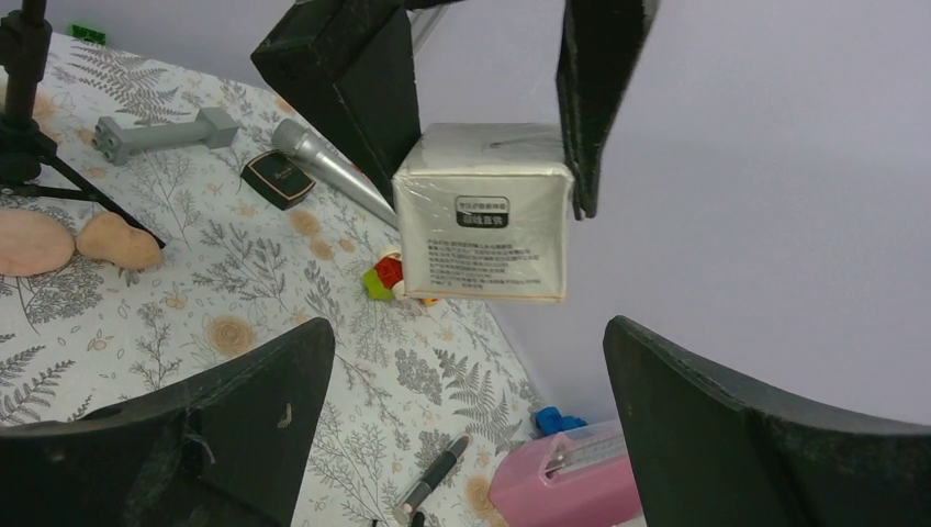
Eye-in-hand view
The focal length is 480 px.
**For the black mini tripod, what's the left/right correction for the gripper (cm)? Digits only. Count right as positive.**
-30.7

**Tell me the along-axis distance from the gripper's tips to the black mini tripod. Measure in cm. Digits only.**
19.2

